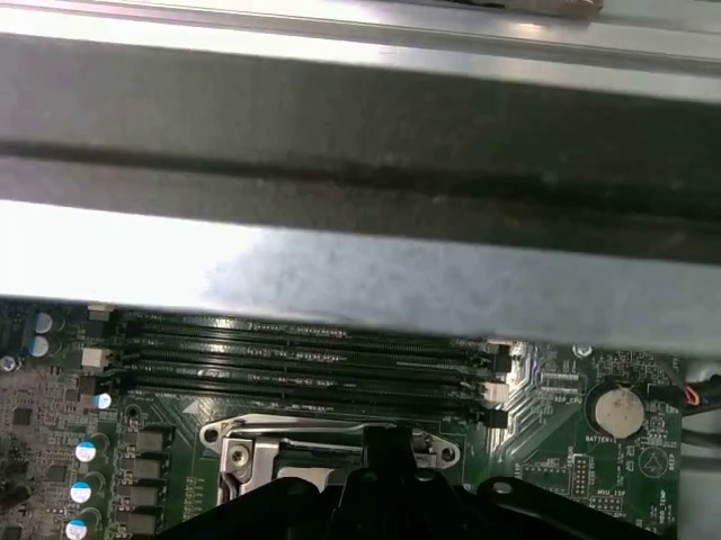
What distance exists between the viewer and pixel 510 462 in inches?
7.02

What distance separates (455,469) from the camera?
0.177m

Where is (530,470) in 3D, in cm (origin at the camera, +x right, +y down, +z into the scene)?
(6.9, 7.9, 17.8)

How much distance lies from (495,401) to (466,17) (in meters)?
0.179

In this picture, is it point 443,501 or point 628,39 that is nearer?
point 443,501

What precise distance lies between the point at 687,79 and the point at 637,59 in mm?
27

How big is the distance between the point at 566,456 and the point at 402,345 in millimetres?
81

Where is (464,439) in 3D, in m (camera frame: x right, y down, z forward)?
(0.043, 0.066, 0.178)

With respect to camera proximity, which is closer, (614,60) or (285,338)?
(285,338)

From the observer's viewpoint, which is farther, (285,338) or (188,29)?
(188,29)

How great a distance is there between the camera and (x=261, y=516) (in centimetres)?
9.4

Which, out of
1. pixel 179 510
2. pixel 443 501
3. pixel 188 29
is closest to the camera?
pixel 443 501

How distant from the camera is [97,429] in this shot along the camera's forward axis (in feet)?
0.571

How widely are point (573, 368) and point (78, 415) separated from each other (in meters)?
0.199

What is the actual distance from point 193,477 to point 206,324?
0.060 metres

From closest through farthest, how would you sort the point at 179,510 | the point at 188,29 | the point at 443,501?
the point at 443,501 < the point at 179,510 < the point at 188,29

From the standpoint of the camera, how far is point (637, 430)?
175mm

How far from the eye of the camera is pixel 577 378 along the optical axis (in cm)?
18.1

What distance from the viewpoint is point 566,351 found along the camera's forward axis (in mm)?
181

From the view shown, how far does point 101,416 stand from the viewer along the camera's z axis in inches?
6.87

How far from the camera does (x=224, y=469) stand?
17.1 cm

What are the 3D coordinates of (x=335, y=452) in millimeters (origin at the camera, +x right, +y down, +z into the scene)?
(-9, 69, 173)
